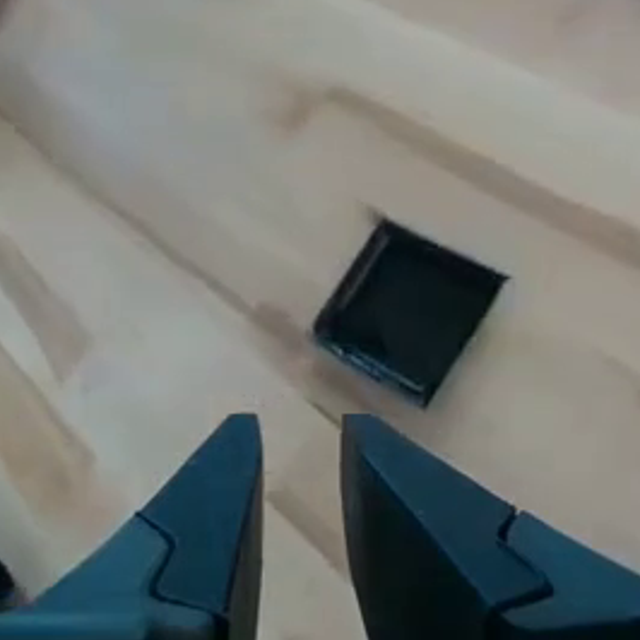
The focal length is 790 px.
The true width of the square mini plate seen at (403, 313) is 6.0 centimetres.
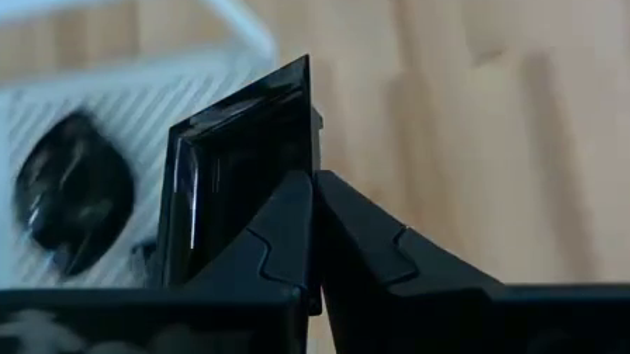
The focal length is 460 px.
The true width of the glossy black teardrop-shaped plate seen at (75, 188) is 7.6 centimetres.
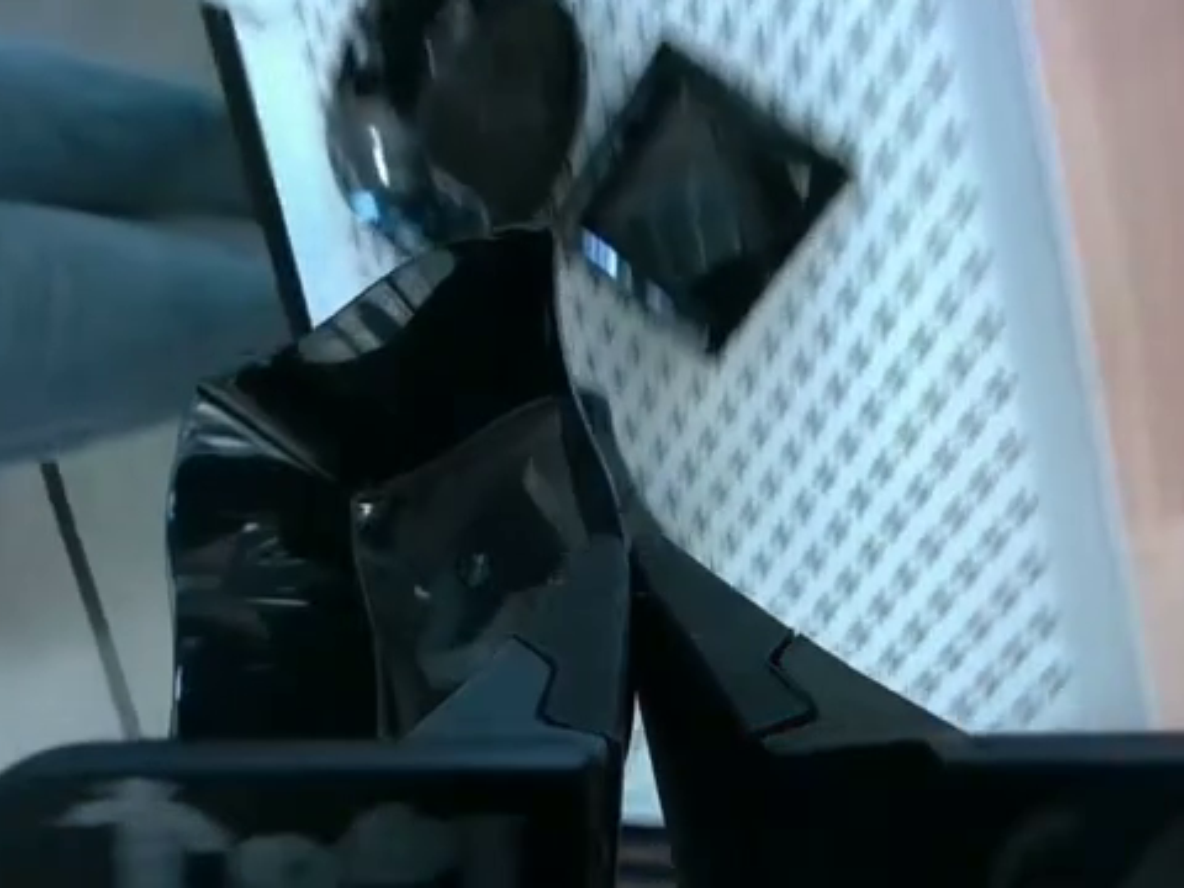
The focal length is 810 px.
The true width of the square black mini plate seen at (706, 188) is 6.3 centimetres.
